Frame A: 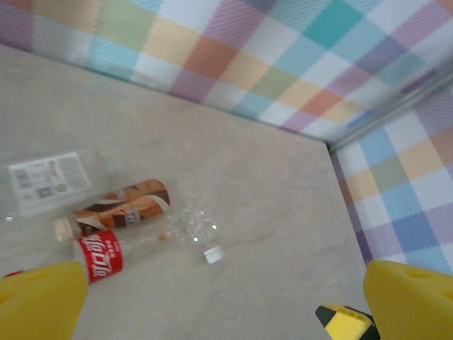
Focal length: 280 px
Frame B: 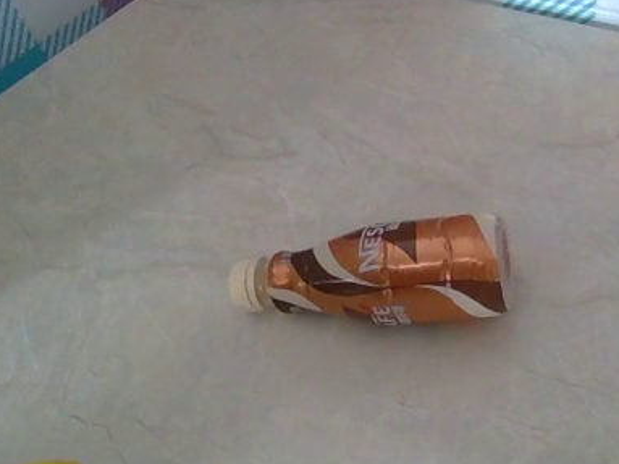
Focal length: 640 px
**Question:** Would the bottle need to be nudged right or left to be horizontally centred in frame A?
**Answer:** right

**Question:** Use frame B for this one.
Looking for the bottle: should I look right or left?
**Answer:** right

